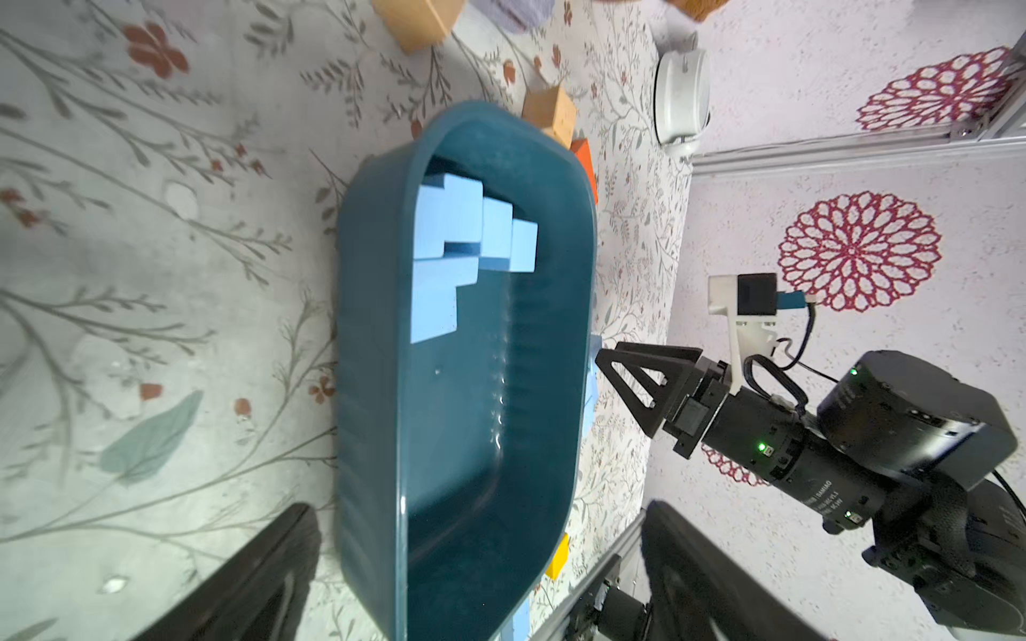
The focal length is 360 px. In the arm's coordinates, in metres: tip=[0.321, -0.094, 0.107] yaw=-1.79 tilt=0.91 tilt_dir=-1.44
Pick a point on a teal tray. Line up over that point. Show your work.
Teal tray: at (457, 410)
Spot straight below the gripper: (305, 408)
Offset right in the image ~ 0.087 m
Offset up in the image ~ -0.030 m
Image right, in the arm's axes = (cos(yaw), sin(yaw)) = (cos(-1.79), sin(-1.79)) = (-0.217, -0.976)
Image up, in the arm's axes = (-sin(yaw), cos(yaw)) = (0.976, -0.217)
Move = offset right * image right + offset up * image up = 0.087 * (-0.217, -0.976) + (-0.030) * (0.976, -0.217) = (-0.048, -0.078) m
Target = tip + move = (0.321, -0.094) + (-0.048, -0.078) = (0.273, -0.172) m
Distance to move = sqrt((-0.048)**2 + (-0.078)**2) = 0.092 m
Already lined up (within 0.02 m)? 0.092 >= 0.02, so no
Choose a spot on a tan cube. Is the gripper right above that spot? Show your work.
Tan cube: at (550, 112)
Spot straight below the gripper: (305, 408)
Offset right in the image ~ 0.172 m
Offset up in the image ~ 0.151 m
Image right, in the arm's axes = (cos(yaw), sin(yaw)) = (cos(-1.79), sin(-1.79)) = (-0.217, -0.976)
Image up, in the arm's axes = (-sin(yaw), cos(yaw)) = (0.976, -0.217)
Move = offset right * image right + offset up * image up = 0.172 * (-0.217, -0.976) + 0.151 * (0.976, -0.217) = (0.110, -0.201) m
Target = tip + move = (0.321, -0.094) + (0.110, -0.201) = (0.431, -0.295) m
Distance to move = sqrt(0.110**2 + (-0.201)**2) = 0.229 m
Lined up (within 0.02 m)? 0.229 >= 0.02, so no
